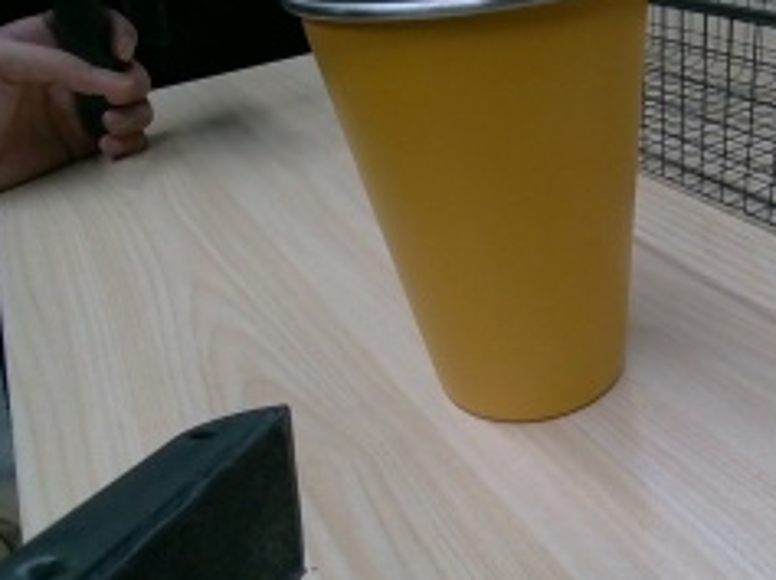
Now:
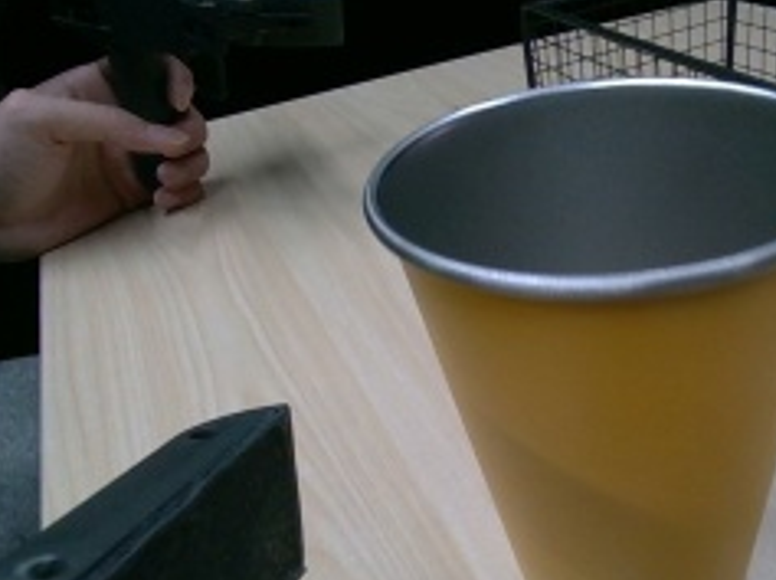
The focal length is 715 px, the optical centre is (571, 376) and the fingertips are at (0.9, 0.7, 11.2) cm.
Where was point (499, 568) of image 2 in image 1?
[418, 377]
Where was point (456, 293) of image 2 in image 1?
[348, 31]
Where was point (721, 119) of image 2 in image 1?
out of view
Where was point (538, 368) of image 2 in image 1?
[418, 97]
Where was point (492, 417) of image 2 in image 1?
[389, 164]
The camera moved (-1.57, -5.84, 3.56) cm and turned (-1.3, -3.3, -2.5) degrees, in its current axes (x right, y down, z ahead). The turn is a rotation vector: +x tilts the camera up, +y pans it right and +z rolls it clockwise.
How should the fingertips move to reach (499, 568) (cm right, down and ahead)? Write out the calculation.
Same point in image 1: (418, 377)
Lens distortion: small
Without the rotation = (418, 377) rotated by (1.3, 3.3, 2.5) degrees = (461, 355)
Shift in y = 355 − 568 = -213 px
Pixels from centre = 355 − 376 = -21 px
Depth = (focal length × move down − pixels from centre × move ahead) ÷ shift = (715 × (-5.84) − (-21) × 3.56) ÷ (-213) = (-4175.6 − (-74.76)) ÷ (-213) = -4100.84 ÷ (-213) = 19.3 cm
Right of the camera = (x − centre x) × depth ÷ focal length = (499 − 571) × 19.3 ÷ 715 = -1.9 cm
Down from the camera = (y − centre y) × depth ÷ focal length = (568 − 376) × 19.3 ÷ 715 = 5.2 cm
From the fingertips = (right, down, depth) − fingertips = (-1.9, 5.2, 19.3) − (0.9, 0.7, 11.2) = (-2.8, 4.5, 8.1) cm
Would closing now pinch that exact spot? no
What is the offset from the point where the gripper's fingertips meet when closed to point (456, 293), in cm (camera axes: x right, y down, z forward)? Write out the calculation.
Same point in image 1: (348, 31)
Lens distortion: small
Without the rotation = (348, 31) rotated by (1.3, 3.3, 2.5) degrees = (406, 8)
Shift in y = 8 − 293 = -285 px
Pixels from centre = 8 − 376 = -368 px
Depth = (focal length × move down − pixels from centre × move ahead) ÷ shift = (715 × (-5.84) − (-368) × 3.56) ÷ (-285) = (-4175.6 − (-1310.08)) ÷ (-285) = -2865.52 ÷ (-285) = 10.1 cm
Right of the camera = (x − centre x) × depth ÷ focal length = (456 − 571) × 10.1 ÷ 715 = -1.6 cm
Down from the camera = (y − centre y) × depth ÷ focal length = (293 − 376) × 10.1 ÷ 715 = -1.2 cm
From the fingertips = (right, down, depth) − fingertips = (-1.6, -1.2, 10.1) − (0.9, 0.7, 11.2) = (-2.5, -1.9, -1.1) cm
Would closing now pinch that exact spot? no
